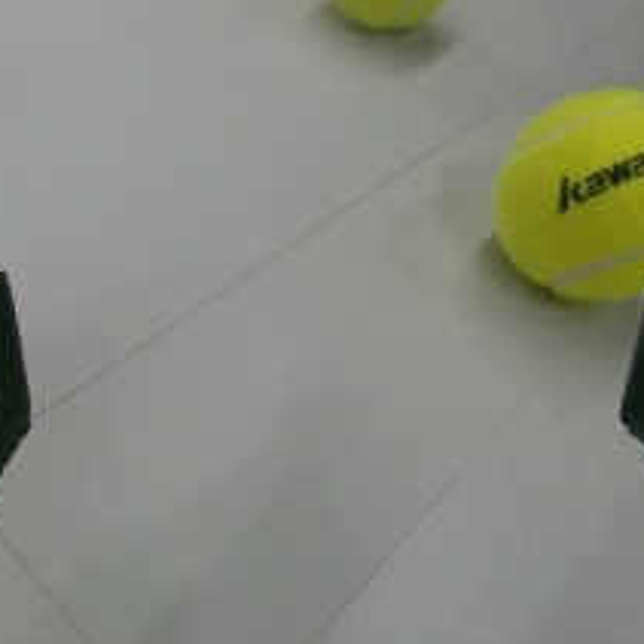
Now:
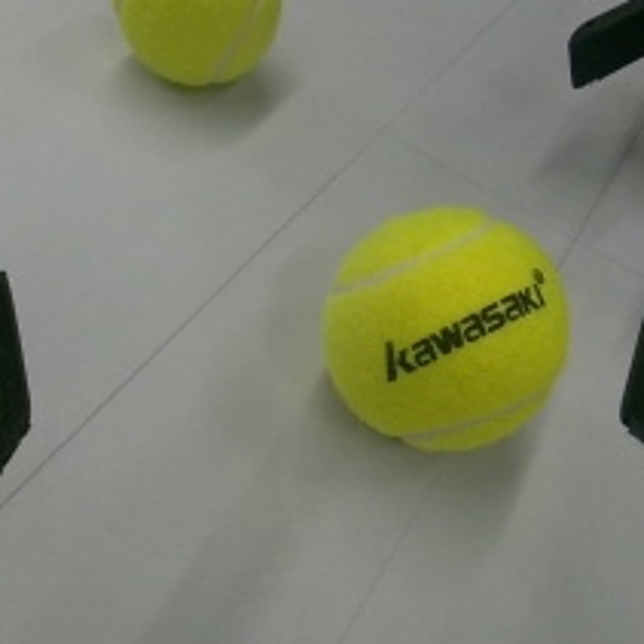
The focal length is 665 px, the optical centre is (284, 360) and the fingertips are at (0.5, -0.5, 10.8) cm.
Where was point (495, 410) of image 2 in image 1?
out of view
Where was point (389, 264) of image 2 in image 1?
[569, 119]
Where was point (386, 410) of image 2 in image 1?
[553, 242]
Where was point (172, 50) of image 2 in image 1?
out of view
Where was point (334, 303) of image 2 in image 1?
[512, 162]
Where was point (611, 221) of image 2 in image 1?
out of view
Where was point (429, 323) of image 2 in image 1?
[603, 159]
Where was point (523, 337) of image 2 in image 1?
out of view
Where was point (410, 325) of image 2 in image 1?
[585, 161]
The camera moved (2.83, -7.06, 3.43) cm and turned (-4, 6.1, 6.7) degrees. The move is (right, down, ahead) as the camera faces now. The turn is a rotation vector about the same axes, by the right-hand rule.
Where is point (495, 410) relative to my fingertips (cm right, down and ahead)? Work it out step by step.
Same point in image 1: out of view, so can't triangulate
Estimated depth ≈ 16.4 cm
Right of the camera = (x − centre x) × depth ÷ focal length = (495 − 284) × 16.4 ÷ 665 = 5.2 cm
Down from the camera = (y − centre y) × depth ÷ focal length = (410 − 360) × 16.4 ÷ 665 = 1.2 cm
Offset = (right, down, depth) − fingertips = (5.2, 1.2, 16.4) − (0.5, -0.5, 10.8) = (4.7, 1.7, 5.6) cm
Would closing now pinch that exact spot? no
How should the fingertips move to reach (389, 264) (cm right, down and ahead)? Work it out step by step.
Same point in image 1: (569, 119)
Lens distortion: small
Without the rotation = (569, 119) rotated by (4, -6.1, -6.7) degrees = (464, 47)
Disparity in y = 47 − 264 = -217 px
Pixels from centre = 47 − 360 = -313 px
Depth = (focal length × move down − pixels from centre × move ahead) ÷ disparity = (665 × (-7.06) − (-313) × 3.43) ÷ (-217) = (-4694.9 − (-1073.59)) ÷ (-217) = -3621.31 ÷ (-217) = 16.7 cm
Right of the camera = (x − centre x) × depth ÷ focal length = (389 − 284) × 16.7 ÷ 665 = 2.6 cm
Down from the camera = (y − centre y) × depth ÷ focal length = (264 − 360) × 16.7 ÷ 665 = -2.4 cm
Offset = (right, down, depth) − fingertips = (2.6, -2.4, 16.7) − (0.5, -0.5, 10.8) = (2.1, -1.9, 5.9) cm
Would closing now pinch that exact spot? no
